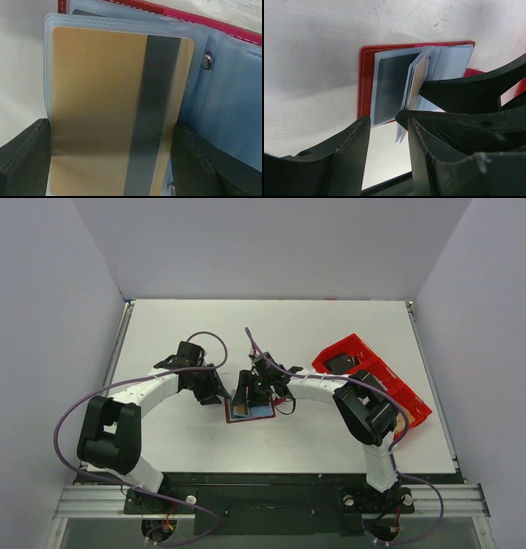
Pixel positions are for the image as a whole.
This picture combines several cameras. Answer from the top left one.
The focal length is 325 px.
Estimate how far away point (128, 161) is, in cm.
14.7
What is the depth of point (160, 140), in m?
0.143
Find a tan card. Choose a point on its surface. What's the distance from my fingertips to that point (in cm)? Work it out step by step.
Where the fingertips would meet: at (111, 127), depth: about 14.9 cm
Tan card: at (95, 111), depth: about 13.5 cm
Forward = object depth - fingertip depth = 13.5 - 14.9 = -1.4 cm
Right of the fingertips: about -0.6 cm
Down from the fingertips: about -0.8 cm
Total distance = sqrt(forward^2 + right^2 + down^2) = sqrt((-1.4)^2 + (-0.6)^2 + (-0.8)^2) = 1.7 cm
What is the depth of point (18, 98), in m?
0.227
